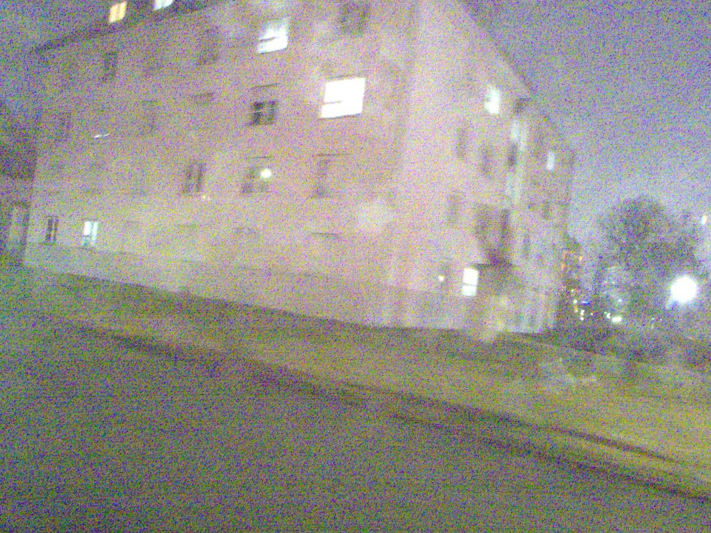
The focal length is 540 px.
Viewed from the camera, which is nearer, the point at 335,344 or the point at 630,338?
the point at 335,344

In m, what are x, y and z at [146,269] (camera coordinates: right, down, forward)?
(-9.36, 0.14, 24.46)

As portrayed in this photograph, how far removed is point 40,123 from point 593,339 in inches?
1214

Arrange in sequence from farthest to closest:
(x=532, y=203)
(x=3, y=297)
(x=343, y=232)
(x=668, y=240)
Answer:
(x=668, y=240)
(x=532, y=203)
(x=343, y=232)
(x=3, y=297)

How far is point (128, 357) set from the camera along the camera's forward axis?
835 centimetres

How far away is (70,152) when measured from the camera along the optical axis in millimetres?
29184

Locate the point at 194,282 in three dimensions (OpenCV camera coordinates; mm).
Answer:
(-6667, 635, 22526)

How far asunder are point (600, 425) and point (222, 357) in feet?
18.2

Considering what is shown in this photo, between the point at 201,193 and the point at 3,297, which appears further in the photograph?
the point at 201,193

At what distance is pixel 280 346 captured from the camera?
1029 centimetres

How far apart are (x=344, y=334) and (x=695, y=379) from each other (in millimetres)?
11247

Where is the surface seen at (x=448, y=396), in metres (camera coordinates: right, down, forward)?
(1.28, 1.72, 7.29)

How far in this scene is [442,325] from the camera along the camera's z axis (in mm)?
21871

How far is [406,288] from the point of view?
19.2 metres

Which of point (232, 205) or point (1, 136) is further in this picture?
point (1, 136)

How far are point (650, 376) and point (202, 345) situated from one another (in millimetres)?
12253

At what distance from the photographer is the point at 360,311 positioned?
1772 centimetres

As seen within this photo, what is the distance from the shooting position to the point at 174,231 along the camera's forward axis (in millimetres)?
23687

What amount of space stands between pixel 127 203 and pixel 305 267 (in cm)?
1139

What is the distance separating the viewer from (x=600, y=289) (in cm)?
7171

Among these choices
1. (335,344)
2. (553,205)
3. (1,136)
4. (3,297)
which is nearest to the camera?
(335,344)

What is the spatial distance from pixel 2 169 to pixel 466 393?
48899 millimetres

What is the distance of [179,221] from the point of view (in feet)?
77.1
